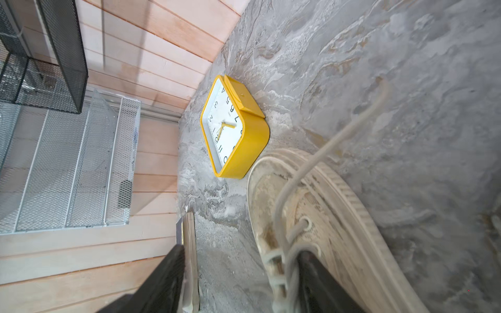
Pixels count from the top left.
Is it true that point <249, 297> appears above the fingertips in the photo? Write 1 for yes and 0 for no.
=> 0
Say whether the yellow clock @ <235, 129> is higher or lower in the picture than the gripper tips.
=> Higher
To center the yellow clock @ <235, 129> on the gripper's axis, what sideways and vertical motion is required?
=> Left by 0.009 m; up by 0.005 m
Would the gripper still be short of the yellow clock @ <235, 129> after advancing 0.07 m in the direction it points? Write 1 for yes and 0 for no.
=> 1
